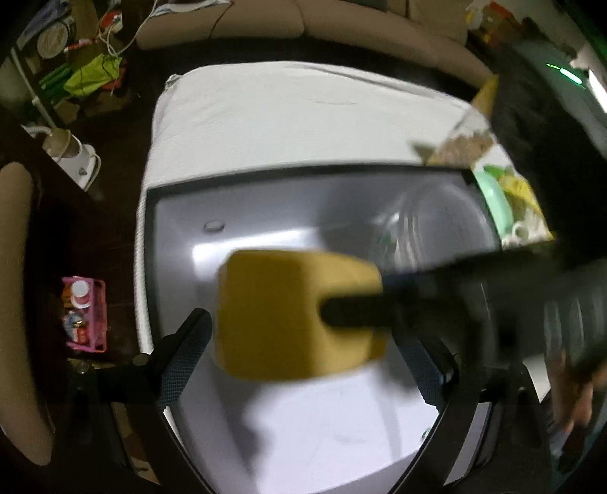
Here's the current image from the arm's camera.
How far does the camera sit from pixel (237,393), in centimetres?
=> 18.9cm
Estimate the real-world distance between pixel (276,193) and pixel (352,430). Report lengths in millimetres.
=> 251mm
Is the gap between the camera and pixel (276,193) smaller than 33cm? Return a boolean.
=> True
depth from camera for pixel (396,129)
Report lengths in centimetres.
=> 33.1cm
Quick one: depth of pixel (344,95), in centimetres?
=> 33.2cm
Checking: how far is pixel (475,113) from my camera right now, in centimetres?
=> 20.3cm
